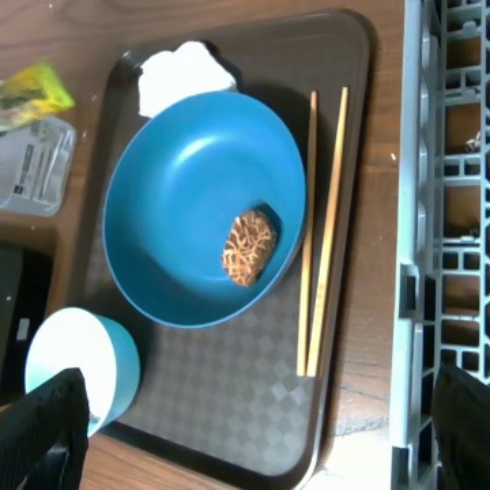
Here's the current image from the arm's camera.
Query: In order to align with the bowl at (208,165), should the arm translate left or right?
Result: Left.
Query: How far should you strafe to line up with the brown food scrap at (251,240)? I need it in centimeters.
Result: Left by 1.3 centimeters.
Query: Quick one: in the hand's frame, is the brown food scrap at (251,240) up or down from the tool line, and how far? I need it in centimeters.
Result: Down by 7.9 centimeters.
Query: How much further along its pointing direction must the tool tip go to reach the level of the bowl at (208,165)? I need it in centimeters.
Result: 34.6 centimeters.
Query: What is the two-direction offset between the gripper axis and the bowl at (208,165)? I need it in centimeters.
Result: Left by 5.6 centimeters, down by 3.8 centimeters.
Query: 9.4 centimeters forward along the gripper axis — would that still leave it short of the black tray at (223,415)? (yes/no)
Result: Yes.
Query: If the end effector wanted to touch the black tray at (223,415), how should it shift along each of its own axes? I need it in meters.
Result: Left by 0.036 meters, down by 0.223 meters, forward by 0.212 meters.
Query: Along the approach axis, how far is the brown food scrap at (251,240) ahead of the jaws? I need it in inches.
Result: 10.4 inches.
